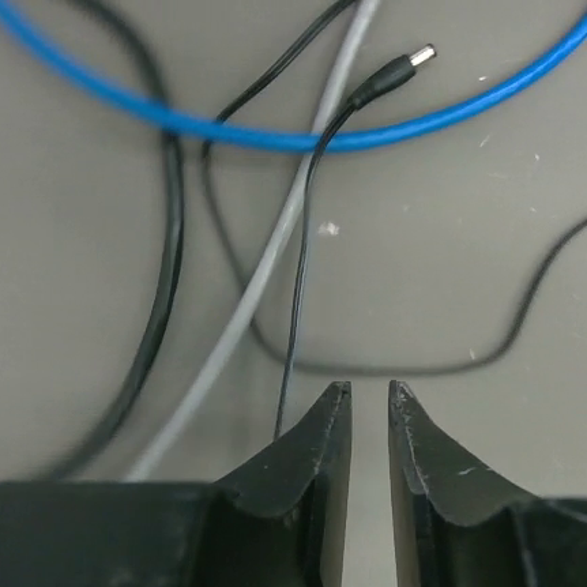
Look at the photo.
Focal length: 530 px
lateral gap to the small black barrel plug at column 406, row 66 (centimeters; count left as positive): -1.2
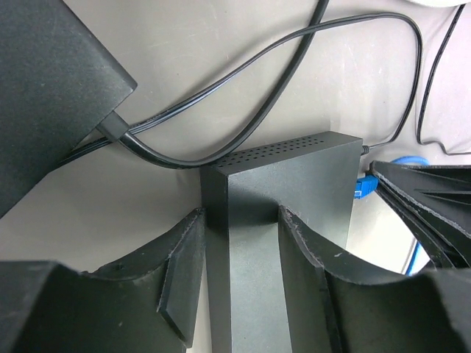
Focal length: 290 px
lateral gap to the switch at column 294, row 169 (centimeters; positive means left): -2.7
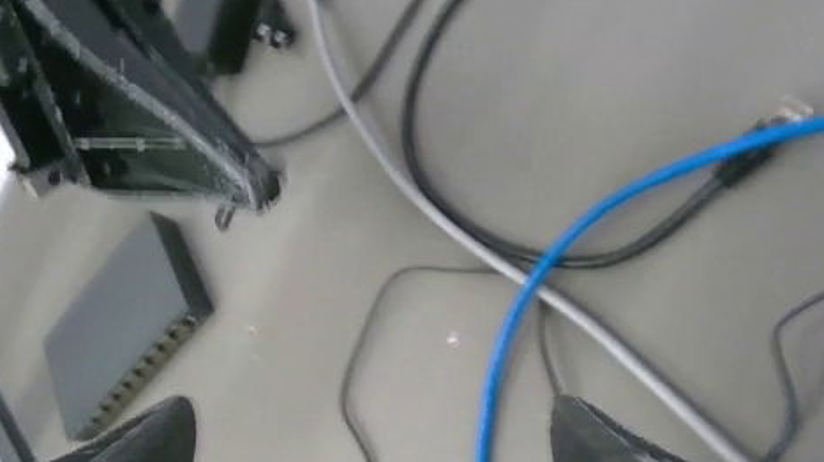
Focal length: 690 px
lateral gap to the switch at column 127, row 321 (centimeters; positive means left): 18.8
